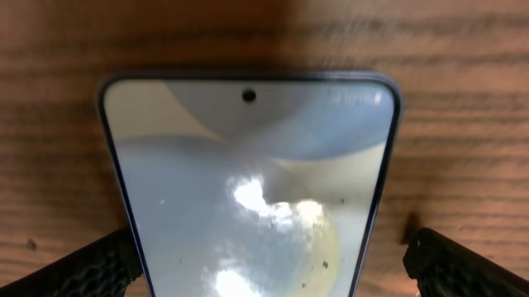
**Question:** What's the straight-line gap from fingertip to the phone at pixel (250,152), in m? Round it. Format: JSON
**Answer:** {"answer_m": 0.04}

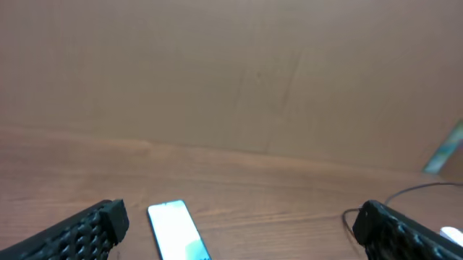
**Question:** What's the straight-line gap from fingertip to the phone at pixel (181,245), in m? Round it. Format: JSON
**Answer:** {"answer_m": 0.36}

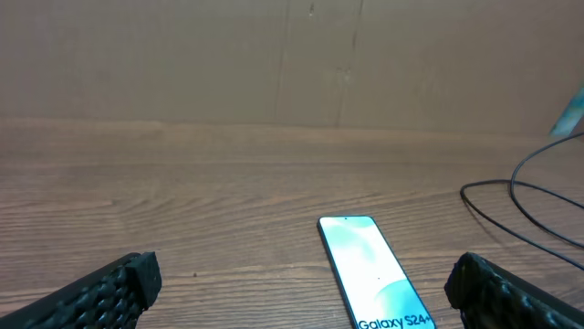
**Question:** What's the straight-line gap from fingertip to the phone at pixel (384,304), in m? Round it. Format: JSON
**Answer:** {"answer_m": 0.22}

